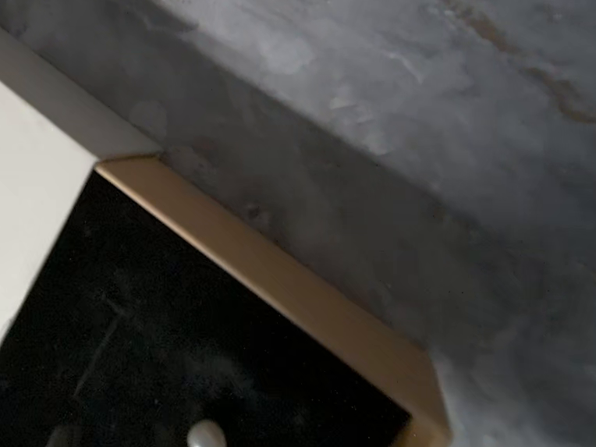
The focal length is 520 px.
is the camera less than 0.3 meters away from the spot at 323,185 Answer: yes
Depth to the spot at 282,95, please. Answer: about 12.6 centimeters
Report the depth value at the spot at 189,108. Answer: about 12.9 centimeters
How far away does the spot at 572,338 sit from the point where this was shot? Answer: about 12.6 centimeters
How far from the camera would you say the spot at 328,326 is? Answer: about 10.6 centimeters
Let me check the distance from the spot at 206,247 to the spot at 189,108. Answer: about 4.3 centimeters
